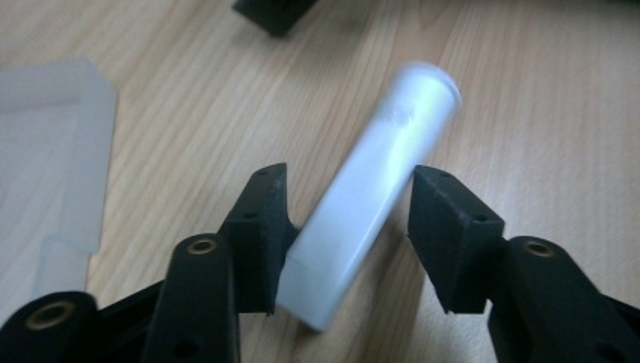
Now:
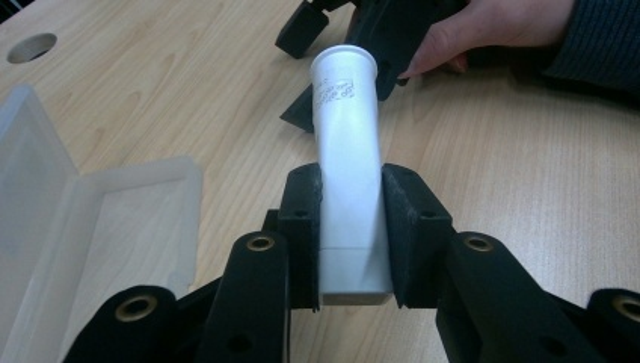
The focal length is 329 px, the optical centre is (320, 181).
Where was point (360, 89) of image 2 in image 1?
moved
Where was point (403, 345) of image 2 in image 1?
[418, 336]
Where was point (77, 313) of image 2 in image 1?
out of view
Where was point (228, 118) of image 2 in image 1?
[159, 18]
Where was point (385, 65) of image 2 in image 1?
moved
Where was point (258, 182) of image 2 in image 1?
[202, 104]
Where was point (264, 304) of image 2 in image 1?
on the gripper
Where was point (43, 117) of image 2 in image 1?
out of view
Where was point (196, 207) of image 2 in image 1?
[108, 140]
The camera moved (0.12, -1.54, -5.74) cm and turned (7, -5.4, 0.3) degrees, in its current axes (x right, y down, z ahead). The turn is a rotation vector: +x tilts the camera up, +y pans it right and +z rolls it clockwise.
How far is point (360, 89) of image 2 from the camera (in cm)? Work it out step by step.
Match in image 1: it moved, so can't triangulate
Estimated depth ≈ 12.4 cm
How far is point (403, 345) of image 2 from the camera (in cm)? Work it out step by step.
Match in image 1: (418, 336)
Lens distortion: small
Without the rotation = (418, 336) rotated by (-7, 5.4, -0.3) degrees = (462, 394)
Disparity in x = 462 - 403 = 59 px
Pixels from centre = 462 - 320 = 142 px
Depth = (focal length * move right - pixels from centre * move ahead) / disparity = (329 * 0.12 - 142 * (-5.74)) / 59 = (39.48 - (-815.08)) / 59 = 854.56 / 59 = 14.5 cm
